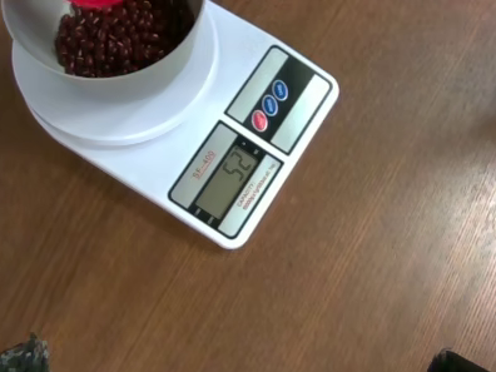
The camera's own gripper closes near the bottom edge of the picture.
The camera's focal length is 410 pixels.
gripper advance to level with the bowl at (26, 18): 8.3 inches
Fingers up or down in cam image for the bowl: Up
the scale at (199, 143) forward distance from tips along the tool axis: 8.3 inches
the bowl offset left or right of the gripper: 5.3 inches left
